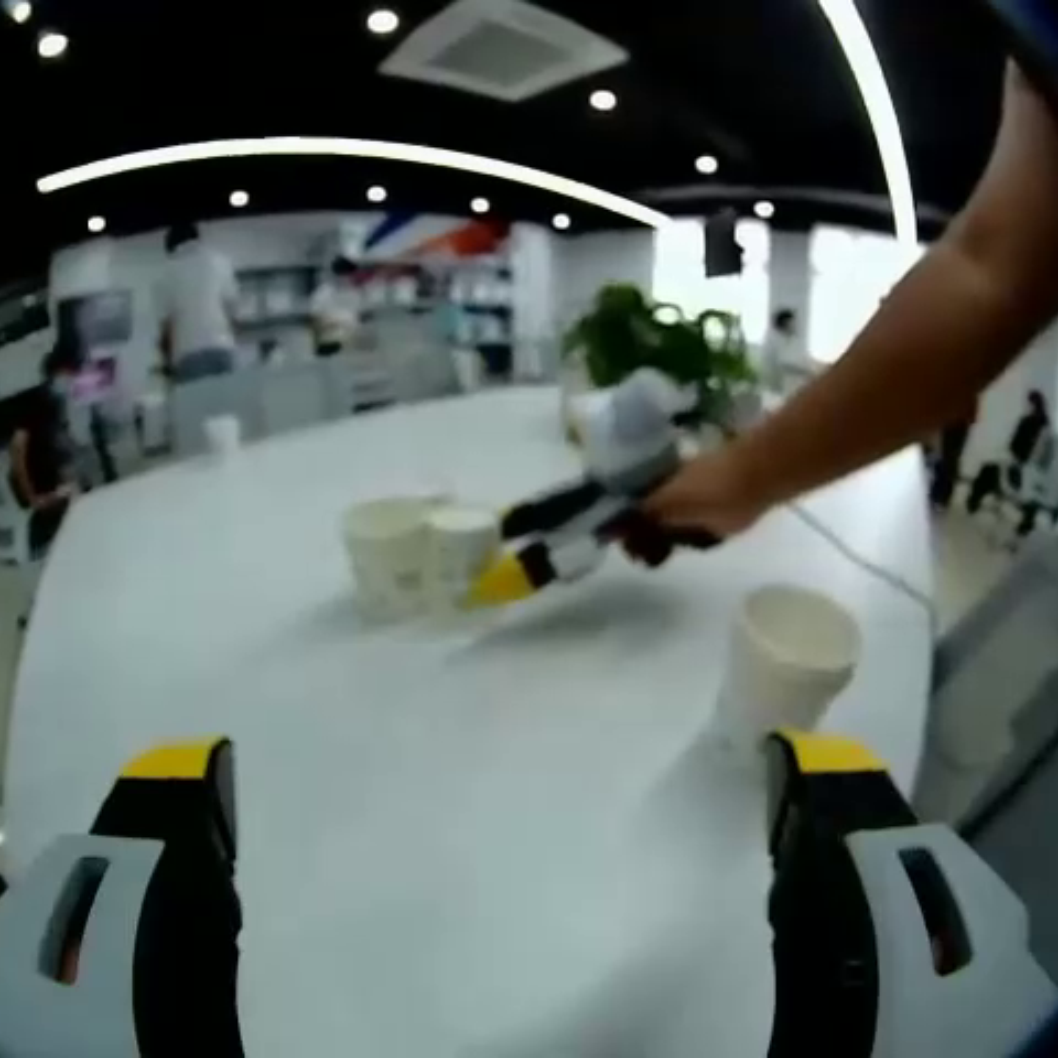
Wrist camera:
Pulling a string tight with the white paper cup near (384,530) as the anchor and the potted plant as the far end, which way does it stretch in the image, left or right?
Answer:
right
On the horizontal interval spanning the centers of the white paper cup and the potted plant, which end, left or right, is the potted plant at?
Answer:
right
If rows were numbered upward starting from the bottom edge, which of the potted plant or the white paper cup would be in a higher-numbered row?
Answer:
the potted plant
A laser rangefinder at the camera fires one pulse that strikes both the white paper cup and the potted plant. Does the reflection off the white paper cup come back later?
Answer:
no
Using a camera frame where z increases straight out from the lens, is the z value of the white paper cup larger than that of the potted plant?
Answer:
no
